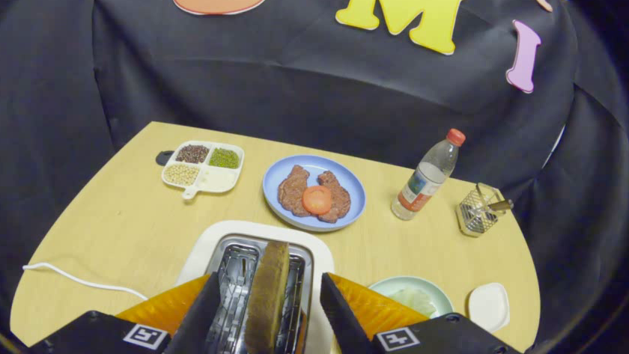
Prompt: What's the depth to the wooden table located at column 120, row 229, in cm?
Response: About 28.8 centimetres from the camera.

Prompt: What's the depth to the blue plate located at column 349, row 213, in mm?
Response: Its depth is about 442 millimetres.

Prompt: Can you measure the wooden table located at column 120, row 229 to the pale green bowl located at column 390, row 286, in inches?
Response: approx 17.6 inches

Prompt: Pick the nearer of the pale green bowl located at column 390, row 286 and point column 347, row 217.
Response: The pale green bowl located at column 390, row 286, I think.

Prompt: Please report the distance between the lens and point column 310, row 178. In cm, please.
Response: Estimated at 49.7 centimetres.

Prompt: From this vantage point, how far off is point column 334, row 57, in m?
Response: Somewhere near 0.549 metres.

